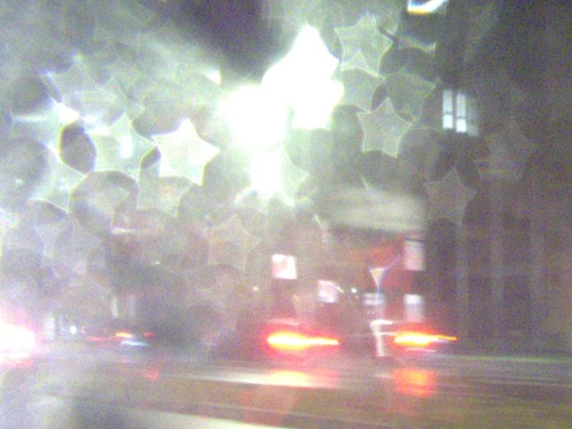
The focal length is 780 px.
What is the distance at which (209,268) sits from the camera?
52.8 metres

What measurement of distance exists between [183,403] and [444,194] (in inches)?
201

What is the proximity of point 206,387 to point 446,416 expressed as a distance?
6623mm

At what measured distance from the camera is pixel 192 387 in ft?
49.9

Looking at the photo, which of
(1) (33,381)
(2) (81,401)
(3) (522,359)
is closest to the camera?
(2) (81,401)

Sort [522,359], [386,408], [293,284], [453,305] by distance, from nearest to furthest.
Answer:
[386,408] < [522,359] < [293,284] < [453,305]

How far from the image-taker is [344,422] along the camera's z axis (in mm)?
9547

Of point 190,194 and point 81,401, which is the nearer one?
point 81,401

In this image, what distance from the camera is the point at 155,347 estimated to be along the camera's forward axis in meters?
38.2

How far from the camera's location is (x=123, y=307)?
6156cm

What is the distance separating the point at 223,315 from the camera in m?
51.2

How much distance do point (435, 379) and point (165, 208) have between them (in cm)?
3681

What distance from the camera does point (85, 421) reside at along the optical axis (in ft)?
39.1

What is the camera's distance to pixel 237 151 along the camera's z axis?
5128cm

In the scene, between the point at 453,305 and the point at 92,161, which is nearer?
the point at 92,161

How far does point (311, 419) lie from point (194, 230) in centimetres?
4486

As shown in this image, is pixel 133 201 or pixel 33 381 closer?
pixel 33 381

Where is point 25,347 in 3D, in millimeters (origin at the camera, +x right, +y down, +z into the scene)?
(-12452, 6473, 40980)

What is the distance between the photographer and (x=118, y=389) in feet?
48.9

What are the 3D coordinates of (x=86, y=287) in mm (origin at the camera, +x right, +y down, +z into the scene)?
(-15401, 5783, 65972)

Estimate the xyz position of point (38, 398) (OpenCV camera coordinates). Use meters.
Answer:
(-4.60, 3.43, 15.75)

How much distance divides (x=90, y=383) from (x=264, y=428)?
293 inches

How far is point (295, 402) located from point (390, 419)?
272cm
